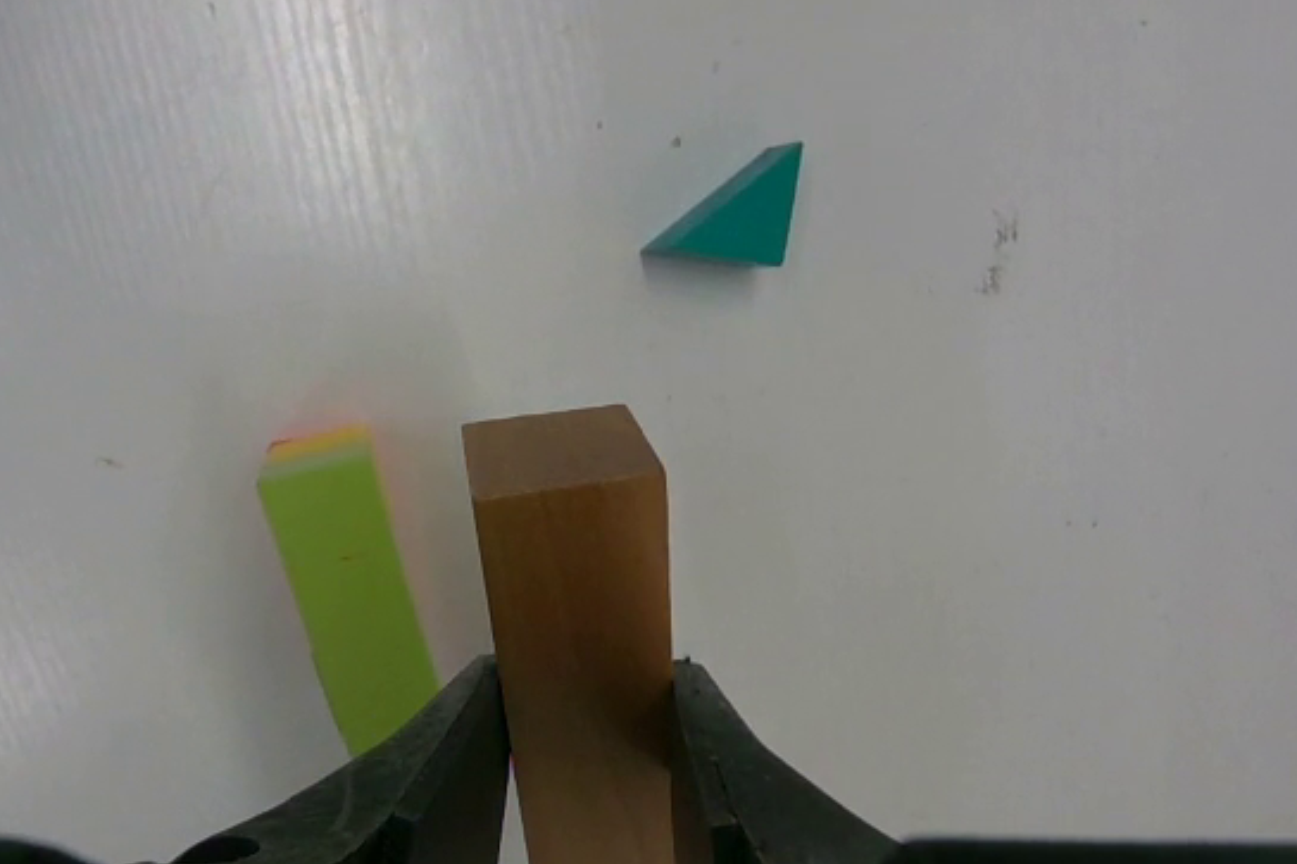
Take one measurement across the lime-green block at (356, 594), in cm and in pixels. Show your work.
Physical span ≈ 2.4 cm
Endpoints: (300, 611), (405, 581)
Span in pixels = √((405 - 300)² + (611 - 581)²) = 109 px
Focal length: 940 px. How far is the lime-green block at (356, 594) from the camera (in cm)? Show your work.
Distance = focal length × physical span / span in pixels = 940 × 2.4 / 109 = 20.7 cm
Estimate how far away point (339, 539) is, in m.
0.207
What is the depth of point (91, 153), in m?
0.226
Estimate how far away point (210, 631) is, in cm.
26.7
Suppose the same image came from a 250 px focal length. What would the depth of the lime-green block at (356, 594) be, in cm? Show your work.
Distance = focal length × physical span / span in pixels = 250 × 2.4 / 109 = 5.5 cm
